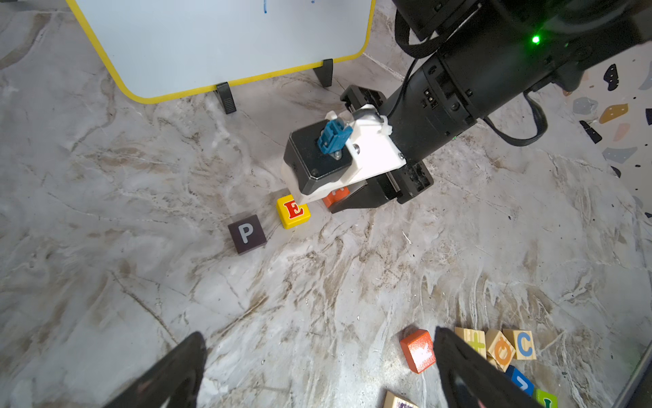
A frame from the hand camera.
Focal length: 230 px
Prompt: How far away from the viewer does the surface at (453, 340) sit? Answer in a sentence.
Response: In camera coordinates, the surface at (453, 340) has a depth of 8.3 cm.

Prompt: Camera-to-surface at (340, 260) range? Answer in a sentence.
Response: The picture puts the surface at (340, 260) at a depth of 26.0 cm.

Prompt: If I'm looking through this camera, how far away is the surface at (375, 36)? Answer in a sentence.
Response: The surface at (375, 36) is at a depth of 37.8 cm.

